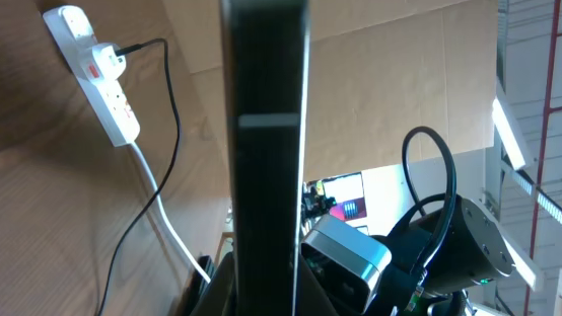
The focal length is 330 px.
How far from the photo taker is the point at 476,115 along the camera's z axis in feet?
2.993

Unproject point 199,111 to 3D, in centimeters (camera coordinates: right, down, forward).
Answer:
(-22.5, -12.7, 89.8)

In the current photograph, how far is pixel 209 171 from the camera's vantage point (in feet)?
2.904

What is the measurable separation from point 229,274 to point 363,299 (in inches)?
4.94

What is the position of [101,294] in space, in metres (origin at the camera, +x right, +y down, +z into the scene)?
(-0.234, 0.178, 0.424)

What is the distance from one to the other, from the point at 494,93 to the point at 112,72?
91.3 centimetres

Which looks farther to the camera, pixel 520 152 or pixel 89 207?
pixel 520 152

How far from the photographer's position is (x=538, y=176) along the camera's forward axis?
3429 mm

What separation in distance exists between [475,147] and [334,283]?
941 mm

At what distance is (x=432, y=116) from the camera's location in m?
0.916

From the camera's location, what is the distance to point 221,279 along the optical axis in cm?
7.6

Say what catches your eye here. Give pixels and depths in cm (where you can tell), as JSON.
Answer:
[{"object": "strip", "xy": [116, 108], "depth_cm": 49.2}, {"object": "phone", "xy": [266, 91], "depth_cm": 5.7}, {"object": "white cord", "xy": [161, 210]}, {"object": "cardboard wall", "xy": [392, 62], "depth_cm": 84.9}]

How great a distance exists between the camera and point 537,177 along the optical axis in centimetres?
343.6

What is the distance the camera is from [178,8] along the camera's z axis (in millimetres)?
810

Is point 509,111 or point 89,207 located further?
point 509,111

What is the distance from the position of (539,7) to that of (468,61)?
9.199ft

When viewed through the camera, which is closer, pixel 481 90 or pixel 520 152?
pixel 481 90

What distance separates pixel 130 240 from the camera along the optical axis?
503 millimetres
